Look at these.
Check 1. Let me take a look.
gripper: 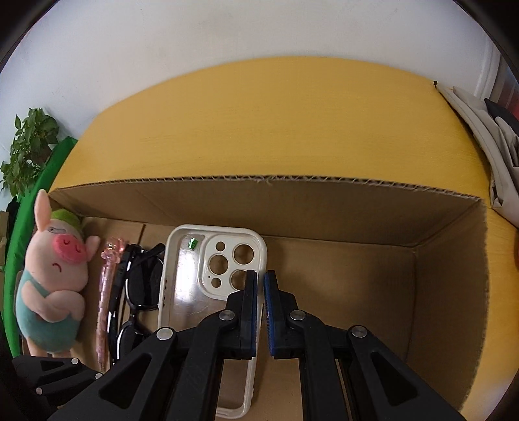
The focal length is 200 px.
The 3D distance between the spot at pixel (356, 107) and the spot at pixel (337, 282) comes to 24.3 centimeters.
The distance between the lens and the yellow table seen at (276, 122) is 23.3 centimeters.
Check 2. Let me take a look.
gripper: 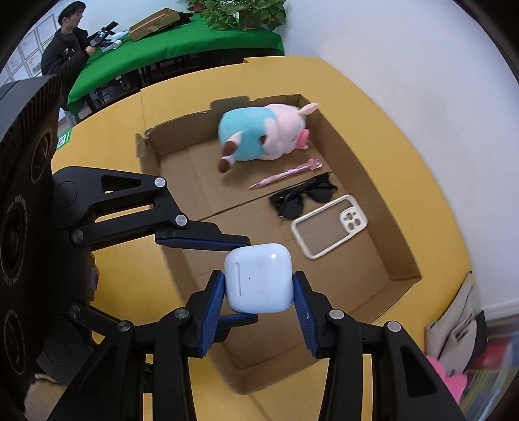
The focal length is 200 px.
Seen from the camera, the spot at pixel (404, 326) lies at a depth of 30.0 centimeters.
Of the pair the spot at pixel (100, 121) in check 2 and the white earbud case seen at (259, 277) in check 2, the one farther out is the spot at pixel (100, 121) in check 2.
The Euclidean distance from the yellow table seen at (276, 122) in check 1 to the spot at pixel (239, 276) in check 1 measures 19.4 centimeters.
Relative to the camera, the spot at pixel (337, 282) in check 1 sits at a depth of 13.7 centimeters.
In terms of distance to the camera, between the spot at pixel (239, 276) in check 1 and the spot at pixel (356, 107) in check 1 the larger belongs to the spot at pixel (356, 107) in check 1.
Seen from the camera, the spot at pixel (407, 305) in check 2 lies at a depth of 31.7 centimeters.
